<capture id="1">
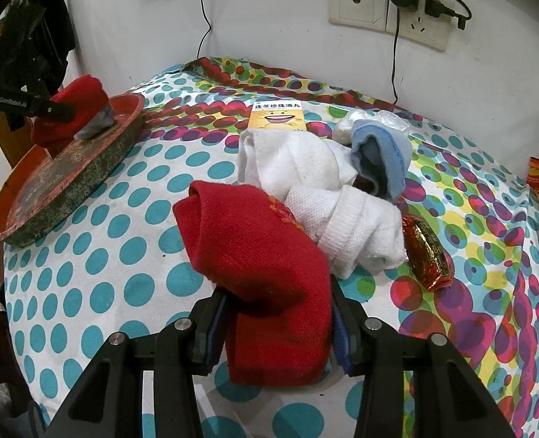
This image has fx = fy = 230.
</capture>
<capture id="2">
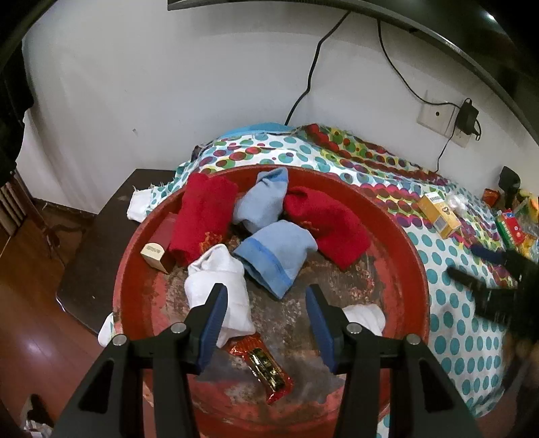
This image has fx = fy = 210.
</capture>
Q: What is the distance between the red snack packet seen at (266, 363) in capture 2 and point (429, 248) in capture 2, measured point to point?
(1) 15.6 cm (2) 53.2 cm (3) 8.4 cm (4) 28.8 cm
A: 4
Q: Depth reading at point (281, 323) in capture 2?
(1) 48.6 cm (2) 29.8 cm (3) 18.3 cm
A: 3
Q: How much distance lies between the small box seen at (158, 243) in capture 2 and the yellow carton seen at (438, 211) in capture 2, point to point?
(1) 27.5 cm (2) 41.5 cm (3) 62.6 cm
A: 2
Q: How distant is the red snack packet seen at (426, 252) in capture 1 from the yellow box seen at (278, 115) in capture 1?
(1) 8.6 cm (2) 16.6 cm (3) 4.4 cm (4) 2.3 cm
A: 2
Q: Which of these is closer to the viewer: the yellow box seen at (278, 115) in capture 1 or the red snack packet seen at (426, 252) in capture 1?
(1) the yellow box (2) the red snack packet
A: 2
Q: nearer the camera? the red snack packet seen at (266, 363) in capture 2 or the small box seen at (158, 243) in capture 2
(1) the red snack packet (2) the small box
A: 1
